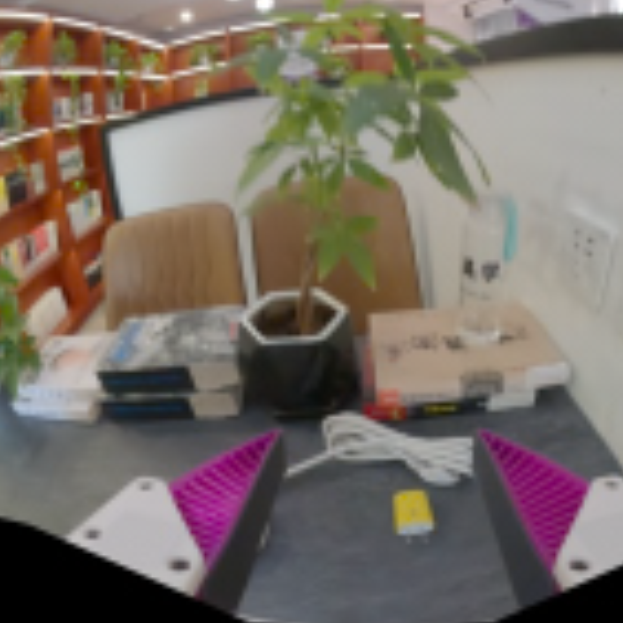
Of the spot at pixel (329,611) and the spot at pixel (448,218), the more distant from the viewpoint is the spot at pixel (448,218).
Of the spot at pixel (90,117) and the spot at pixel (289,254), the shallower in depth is the spot at pixel (289,254).
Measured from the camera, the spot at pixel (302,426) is four hundred forty-seven millimetres away.
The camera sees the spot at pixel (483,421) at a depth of four hundred three millimetres.
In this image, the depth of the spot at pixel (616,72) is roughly two hundred sixteen millimetres.
